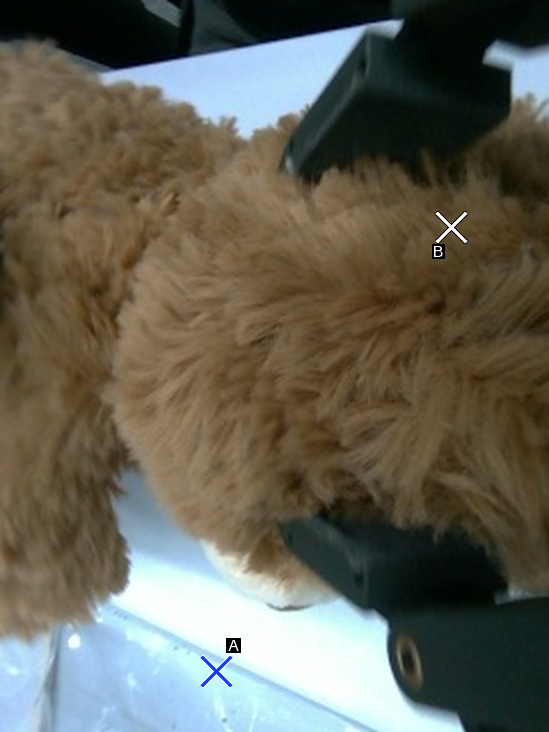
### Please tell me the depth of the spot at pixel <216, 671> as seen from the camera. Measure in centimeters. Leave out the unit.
22.7

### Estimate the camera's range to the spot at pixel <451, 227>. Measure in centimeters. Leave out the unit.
7.9

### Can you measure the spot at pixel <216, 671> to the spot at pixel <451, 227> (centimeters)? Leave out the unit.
23.0

